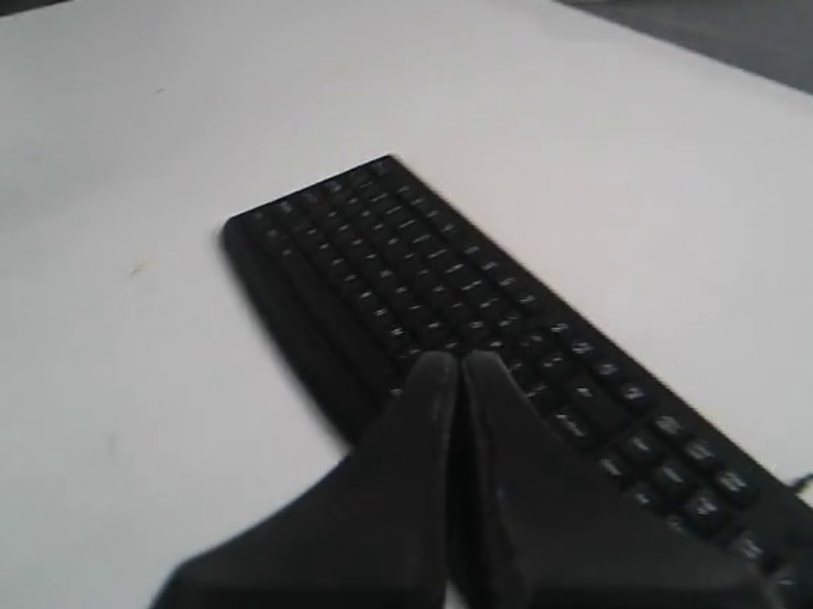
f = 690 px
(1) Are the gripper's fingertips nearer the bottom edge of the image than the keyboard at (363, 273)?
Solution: yes
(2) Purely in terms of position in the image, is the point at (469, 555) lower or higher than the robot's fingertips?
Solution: lower
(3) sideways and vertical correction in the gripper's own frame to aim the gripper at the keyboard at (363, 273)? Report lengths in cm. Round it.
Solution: left: 5cm; down: 9cm
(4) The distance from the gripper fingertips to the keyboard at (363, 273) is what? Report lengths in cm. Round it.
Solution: 31cm
